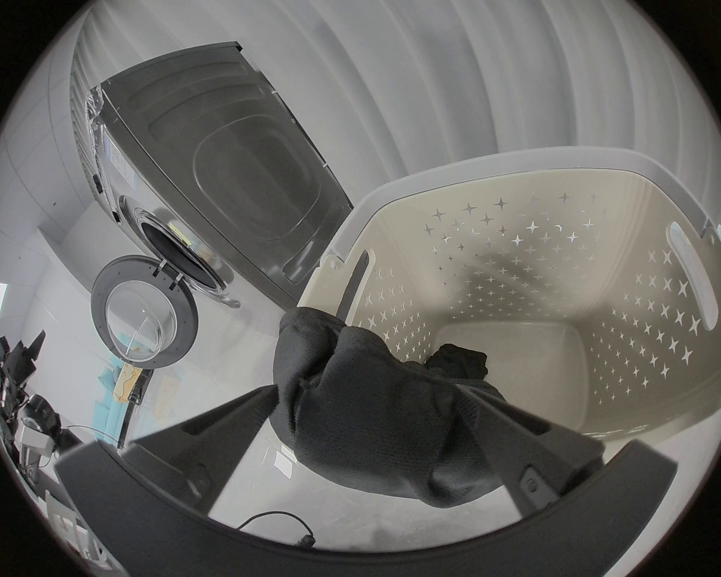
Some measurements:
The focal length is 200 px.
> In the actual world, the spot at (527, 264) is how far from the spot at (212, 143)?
approx. 56.4 cm
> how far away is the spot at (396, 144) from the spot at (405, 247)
approx. 30.9 cm
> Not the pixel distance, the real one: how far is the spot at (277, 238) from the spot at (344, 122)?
approx. 36.8 cm
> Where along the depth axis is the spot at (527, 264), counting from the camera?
approx. 23.5 cm
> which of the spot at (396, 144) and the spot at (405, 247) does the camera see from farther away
the spot at (396, 144)
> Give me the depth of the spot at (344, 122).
approx. 42.4 cm
